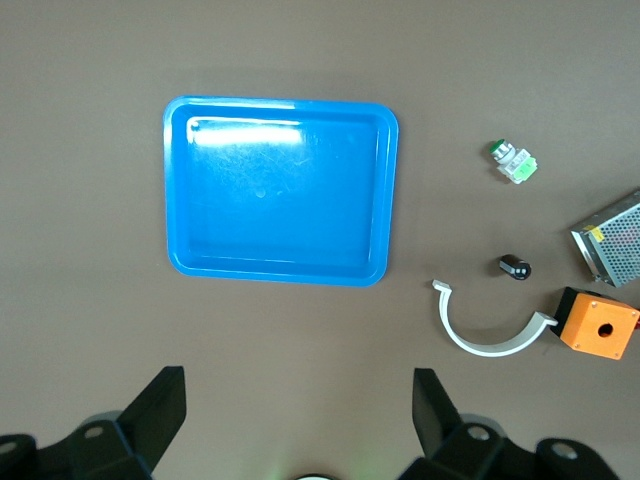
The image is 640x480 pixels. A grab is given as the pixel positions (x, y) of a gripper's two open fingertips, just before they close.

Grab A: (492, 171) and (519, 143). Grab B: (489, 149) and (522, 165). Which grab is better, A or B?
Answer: A

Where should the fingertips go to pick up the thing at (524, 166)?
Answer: [[493, 175], [523, 143]]

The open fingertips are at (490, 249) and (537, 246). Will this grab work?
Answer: No

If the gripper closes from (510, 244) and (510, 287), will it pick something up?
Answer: Yes

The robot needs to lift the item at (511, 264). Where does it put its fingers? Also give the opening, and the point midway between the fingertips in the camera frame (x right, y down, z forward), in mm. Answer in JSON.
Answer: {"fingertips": [[502, 278], [522, 251]], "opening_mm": 49, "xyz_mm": [284, 32, 578]}

